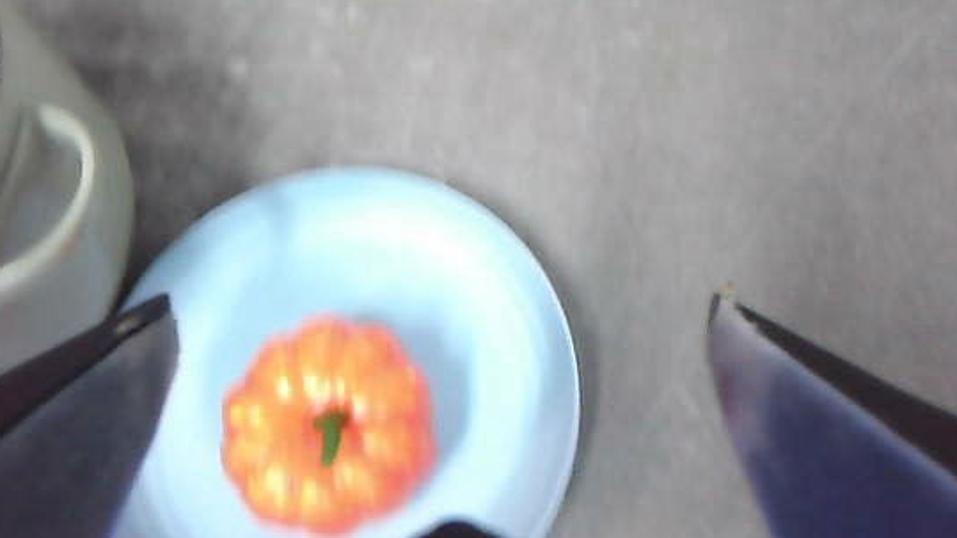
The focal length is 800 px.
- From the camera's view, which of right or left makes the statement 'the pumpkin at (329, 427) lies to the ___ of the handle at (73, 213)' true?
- Right
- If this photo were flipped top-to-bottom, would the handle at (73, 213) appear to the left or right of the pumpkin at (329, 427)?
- Left
